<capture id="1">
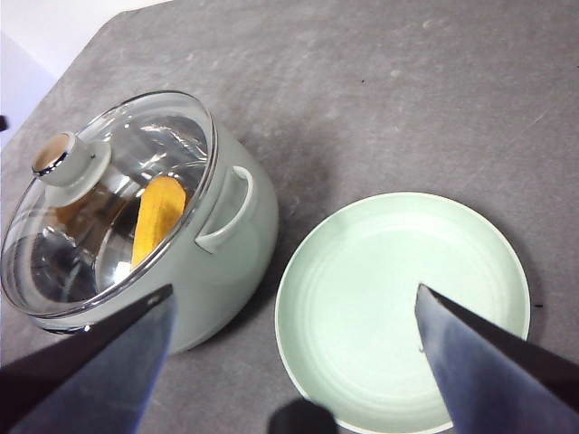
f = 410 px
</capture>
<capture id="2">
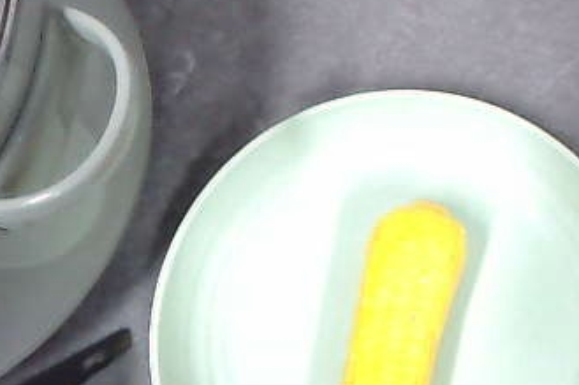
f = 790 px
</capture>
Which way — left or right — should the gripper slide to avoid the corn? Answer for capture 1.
right
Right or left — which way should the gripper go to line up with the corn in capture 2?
right
